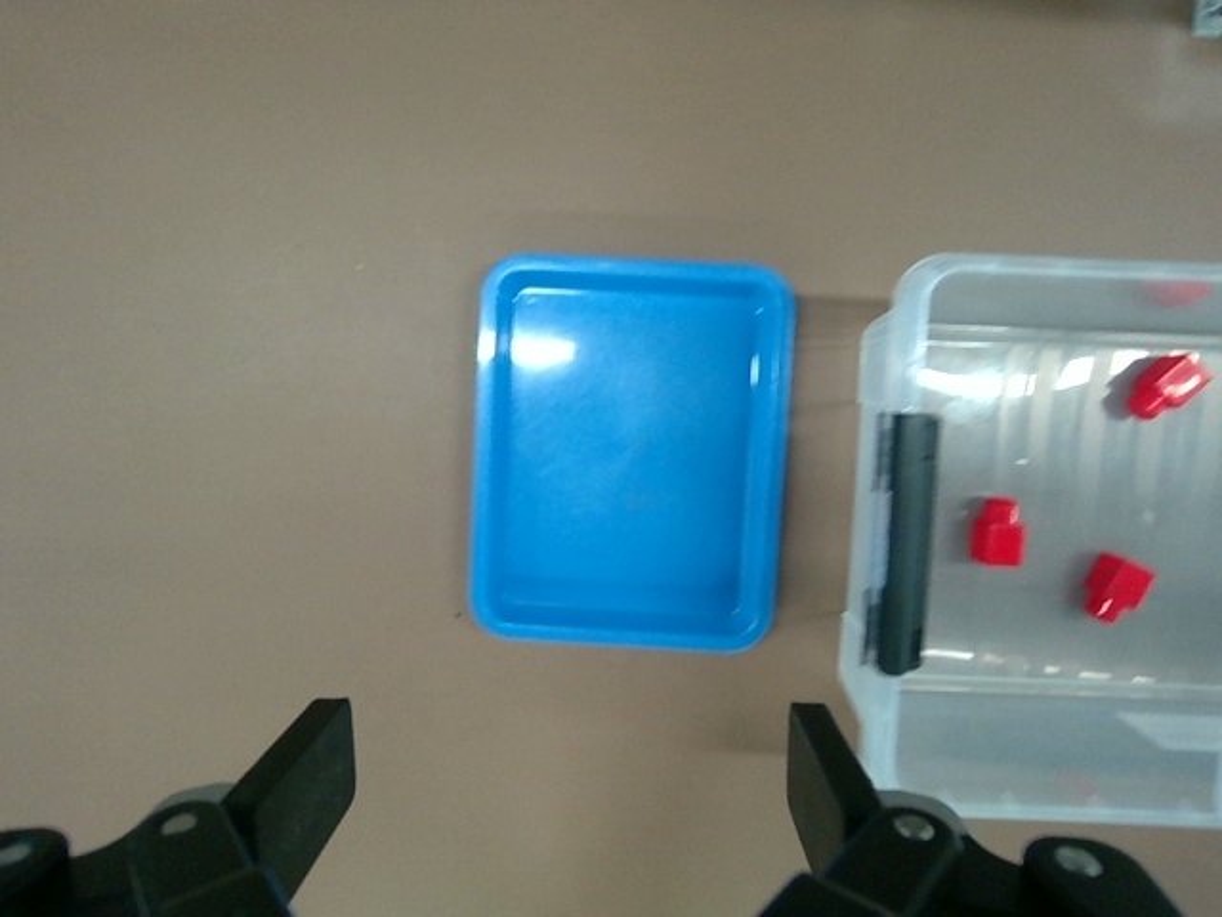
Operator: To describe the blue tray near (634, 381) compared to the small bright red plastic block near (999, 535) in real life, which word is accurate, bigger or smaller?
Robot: bigger
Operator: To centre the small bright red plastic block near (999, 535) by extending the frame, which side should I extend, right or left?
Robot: right
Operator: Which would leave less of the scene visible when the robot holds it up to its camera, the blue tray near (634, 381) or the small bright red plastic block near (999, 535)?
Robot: the blue tray
